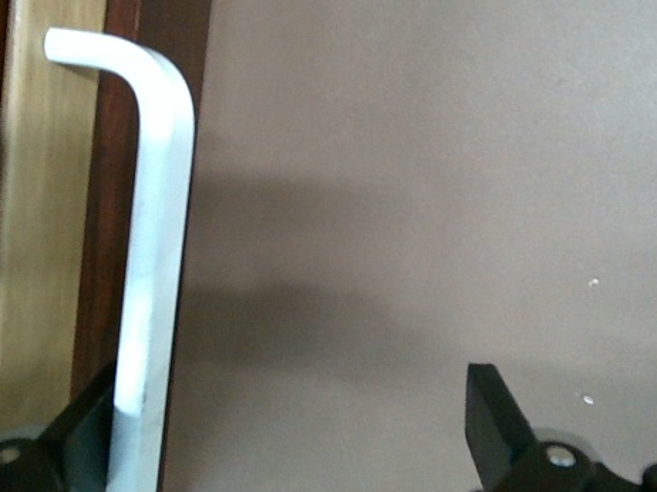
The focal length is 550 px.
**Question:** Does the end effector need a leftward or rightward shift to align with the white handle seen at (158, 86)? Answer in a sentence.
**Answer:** To center on the white handle seen at (158, 86), the arm must translate left.

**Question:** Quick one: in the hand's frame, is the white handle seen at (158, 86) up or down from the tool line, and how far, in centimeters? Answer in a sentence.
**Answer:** The gripper's vertical error to the white handle seen at (158, 86), expressed in its own frame, is 8.7 cm up.

